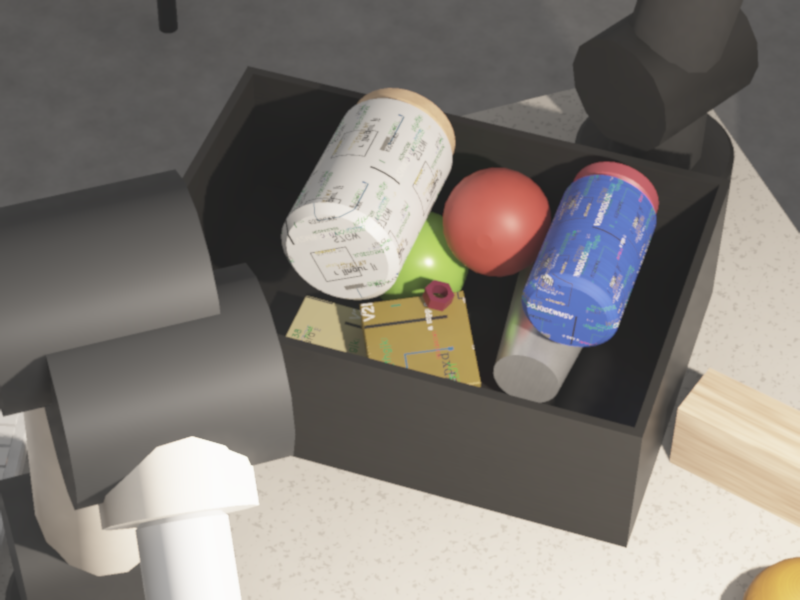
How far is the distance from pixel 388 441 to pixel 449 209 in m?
0.183

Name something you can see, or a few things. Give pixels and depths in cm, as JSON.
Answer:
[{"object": "nut", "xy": [441, 290], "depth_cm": 166.0}]

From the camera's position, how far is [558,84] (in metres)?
3.232

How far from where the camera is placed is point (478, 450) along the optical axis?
1564 millimetres

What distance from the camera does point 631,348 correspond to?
1.711 metres

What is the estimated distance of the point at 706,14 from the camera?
165.3cm

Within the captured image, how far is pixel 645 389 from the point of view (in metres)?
1.683

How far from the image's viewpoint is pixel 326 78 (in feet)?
10.611

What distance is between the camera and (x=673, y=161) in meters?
1.780

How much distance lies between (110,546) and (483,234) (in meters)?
0.398

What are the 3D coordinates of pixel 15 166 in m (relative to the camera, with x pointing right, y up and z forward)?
(-0.524, 0.182, 3.102)

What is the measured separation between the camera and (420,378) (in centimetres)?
153.2

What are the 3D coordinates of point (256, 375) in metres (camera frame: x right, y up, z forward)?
(-0.073, -0.039, 1.161)

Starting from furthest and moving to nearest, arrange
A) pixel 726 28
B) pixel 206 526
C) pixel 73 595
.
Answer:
pixel 726 28 > pixel 73 595 > pixel 206 526

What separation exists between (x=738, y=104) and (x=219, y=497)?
7.079 ft

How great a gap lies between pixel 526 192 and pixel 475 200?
1.49 inches

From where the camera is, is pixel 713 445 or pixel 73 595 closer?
pixel 73 595

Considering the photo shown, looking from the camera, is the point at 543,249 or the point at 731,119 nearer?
the point at 543,249
